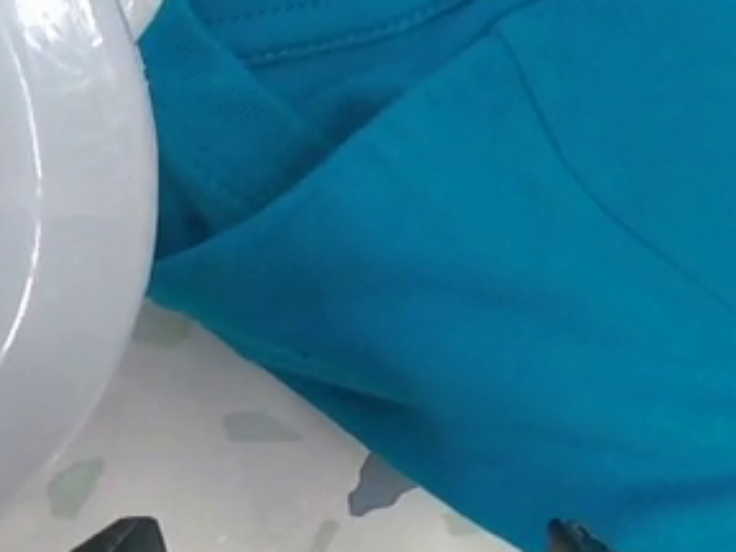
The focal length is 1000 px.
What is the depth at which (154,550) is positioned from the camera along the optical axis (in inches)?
5.57

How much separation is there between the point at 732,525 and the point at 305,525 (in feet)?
0.288

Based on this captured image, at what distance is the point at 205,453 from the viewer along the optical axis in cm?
19.1

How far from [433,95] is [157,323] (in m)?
0.066

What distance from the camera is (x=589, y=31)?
7.10 inches

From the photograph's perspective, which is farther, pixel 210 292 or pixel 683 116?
pixel 683 116

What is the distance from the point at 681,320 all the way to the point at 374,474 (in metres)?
0.067

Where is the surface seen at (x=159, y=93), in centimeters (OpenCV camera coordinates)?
(-3.4, -3.0, 17.0)

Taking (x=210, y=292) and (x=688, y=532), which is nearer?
(x=210, y=292)

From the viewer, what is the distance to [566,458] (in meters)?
0.189

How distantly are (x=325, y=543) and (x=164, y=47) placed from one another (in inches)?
3.83

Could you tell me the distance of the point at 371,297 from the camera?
0.563 ft

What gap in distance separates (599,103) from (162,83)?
77mm

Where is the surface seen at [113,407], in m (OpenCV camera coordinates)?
(-0.048, 0.025, 0.189)

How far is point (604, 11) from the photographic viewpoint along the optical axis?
7.13 inches

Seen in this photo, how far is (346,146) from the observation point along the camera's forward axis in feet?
0.541

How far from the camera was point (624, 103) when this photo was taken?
0.603ft

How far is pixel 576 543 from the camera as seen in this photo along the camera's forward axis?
0.419 feet

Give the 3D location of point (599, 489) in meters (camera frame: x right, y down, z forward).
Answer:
(0.045, 0.042, 0.191)

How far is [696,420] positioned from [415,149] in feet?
0.259
